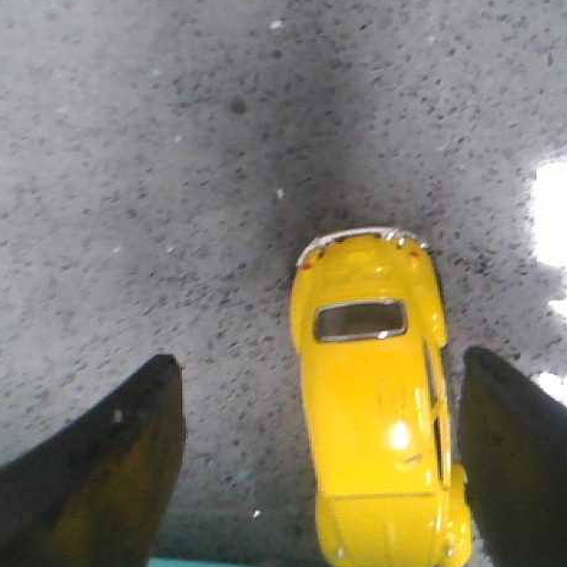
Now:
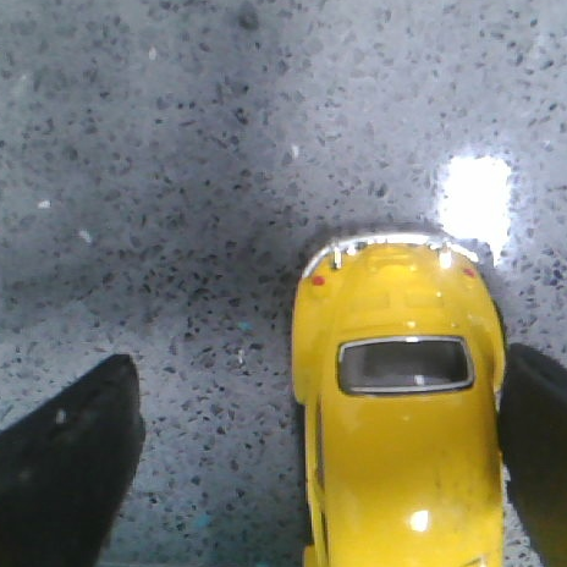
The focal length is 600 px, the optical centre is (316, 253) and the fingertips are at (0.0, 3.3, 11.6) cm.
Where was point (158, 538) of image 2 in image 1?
[213, 489]
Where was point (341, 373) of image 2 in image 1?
[316, 328]
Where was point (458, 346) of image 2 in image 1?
[398, 305]
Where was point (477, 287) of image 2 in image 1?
[420, 265]
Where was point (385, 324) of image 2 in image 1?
[348, 292]
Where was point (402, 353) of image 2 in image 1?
[358, 312]
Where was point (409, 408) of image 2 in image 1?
[360, 351]
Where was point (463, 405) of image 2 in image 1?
[396, 347]
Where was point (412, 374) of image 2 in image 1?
[364, 326]
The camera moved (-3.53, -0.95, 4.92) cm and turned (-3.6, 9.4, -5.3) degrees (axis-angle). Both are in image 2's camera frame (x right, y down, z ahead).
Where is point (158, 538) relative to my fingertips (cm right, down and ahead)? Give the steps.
Same point in image 1: (213, 489)
Lens distortion: small
Corrected for the turn = (213, 489) rotated by (3.6, -9.4, 5.3) degrees = (91, 441)
Parallax in y = 441 - 538 = -97 px
Pixels from centre = 441 - 253 = 188 px
Depth = (focal length * move down - pixels from centre * move ahead) / parallax = (600 * (-0.95) - 188 * 4.92) / (-97) = (-570 - 924.96) / (-97) = -1494.96 / (-97) = 15.4 cm
Right of the camera = (x - centre x) * depth / focal length = (158 - 316) * 15.4 / 600 = -4.1 cm
Down from the camera = (y - centre y) * depth / focal length = (538 - 253) * 15.4 / 600 = 7.3 cm
Offset = (right, down, depth) - fingertips = (-4.1, 7.3, 15.4) - (0.0, 3.3, 11.6) = (-4.1, 4.0, 3.8) cm
If I closed now, would that point be between the fingertips? no
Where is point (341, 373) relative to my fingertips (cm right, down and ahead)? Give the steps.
Same point in image 1: (316, 328)
Lens distortion: small
Corrected for the turn = (316, 328) rotated by (3.6, -9.4, 5.3) degrees = (212, 286)
Parallax in x = 212 - 341 = -129 px
Pixels from centre = 212 - 316 = -104 px
Depth = (focal length * move right - pixels from centre * move ahead) / parallax = (600 * (-3.53) - (-104) * 4.92) / (-129) = (-2118 - (-511.68)) / (-129) = -1606.32 / (-129) = 12.5 cm
Right of the camera = (x - centre x) * depth / focal length = (341 - 316) * 12.5 / 600 = 0.5 cm
Down from the camera = (y - centre y) * depth / focal length = (373 - 253) * 12.5 / 600 = 2.5 cm
Offset = (right, down, depth) - fingertips = (0.5, 2.5, 12.5) - (0.0, 3.3, 11.6) = (0.5, -0.8, 0.9) cm
If I closed now, would that point be between the fingertips? maybe
